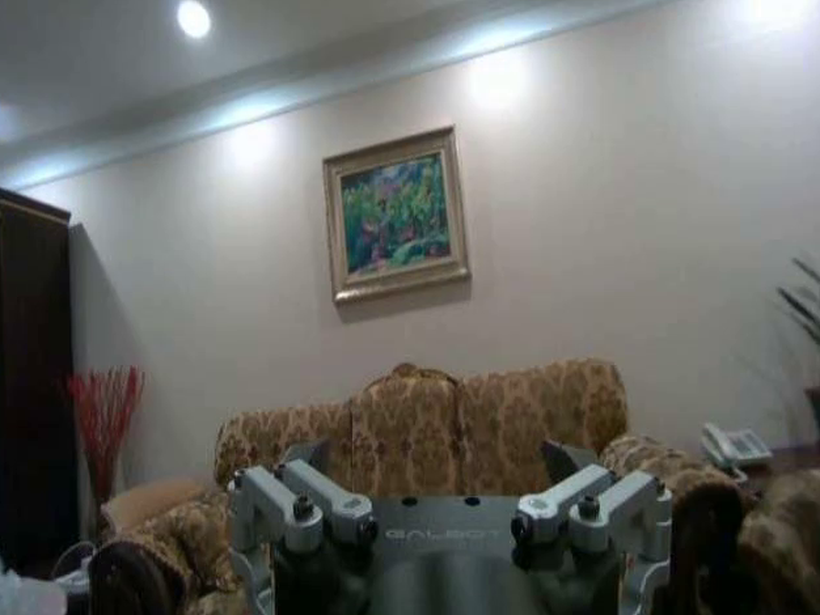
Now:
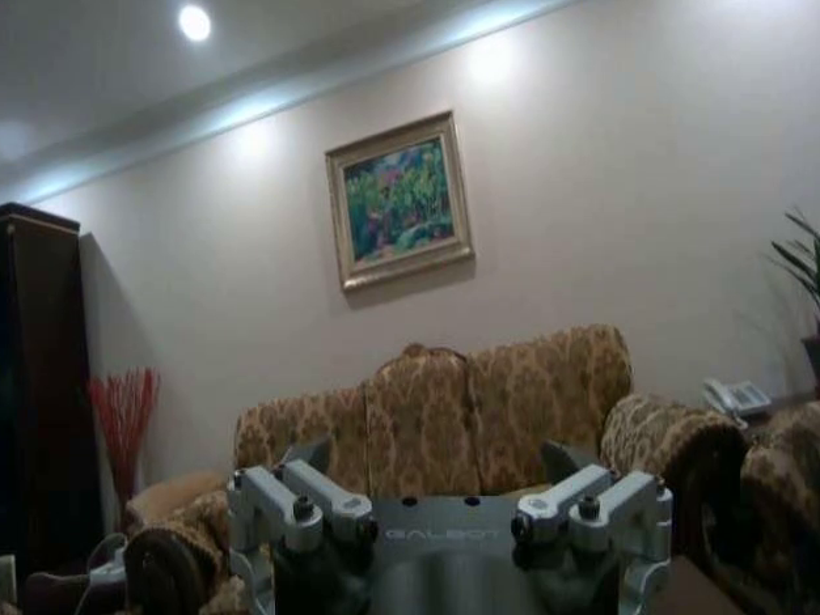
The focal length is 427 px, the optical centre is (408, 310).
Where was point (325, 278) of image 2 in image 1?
[317, 288]
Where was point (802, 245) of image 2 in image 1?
[808, 292]
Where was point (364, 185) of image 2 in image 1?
[361, 196]
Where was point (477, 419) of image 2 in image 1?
[465, 447]
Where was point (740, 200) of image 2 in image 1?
[746, 241]
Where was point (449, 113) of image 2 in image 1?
[451, 128]
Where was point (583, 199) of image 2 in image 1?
[584, 227]
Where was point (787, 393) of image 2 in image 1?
[789, 444]
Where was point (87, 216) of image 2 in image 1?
[78, 207]
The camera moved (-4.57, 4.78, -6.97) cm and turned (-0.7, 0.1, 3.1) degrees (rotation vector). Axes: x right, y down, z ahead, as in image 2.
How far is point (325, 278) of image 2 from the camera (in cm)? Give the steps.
Match in image 1: (317, 288)
Lens distortion: small
Without the rotation = (317, 288) rotated by (0.7, -0.1, -3.1) degrees = (315, 288)
Parallax in x = 315 - 325 = -10 px
Pixels from centre = 315 - 408 = -93 px
Depth = (focal length * move right - pixels from centre * move ahead) / parallax = (427 * (-4.57) - (-93) * (-6.97)) / (-10) = (-1951.39 - 648.21) / (-10) = -2599.6 / (-10) = 260.0 cm
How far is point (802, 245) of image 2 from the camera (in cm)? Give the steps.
Match in image 1: (808, 292)
Lens distortion: small, but non-square pixels can throw off triangulation
Depth: about 216.6 cm
